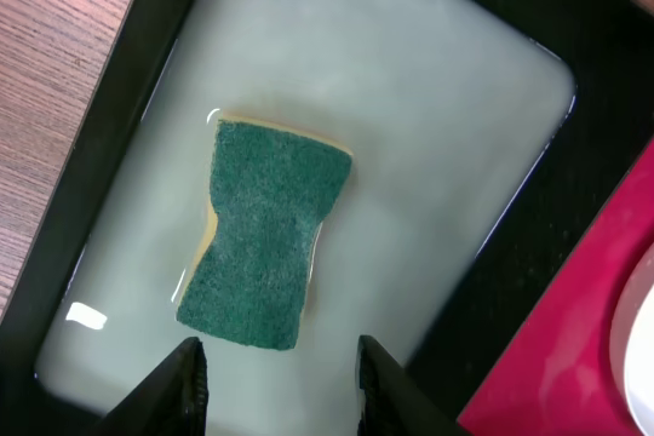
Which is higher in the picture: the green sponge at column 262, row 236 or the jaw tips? The green sponge at column 262, row 236 is higher in the picture.
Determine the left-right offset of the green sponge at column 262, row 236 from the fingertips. Just about 0.007 m to the left.
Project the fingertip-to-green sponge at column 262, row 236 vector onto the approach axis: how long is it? The green sponge at column 262, row 236 is 0.069 m ahead.
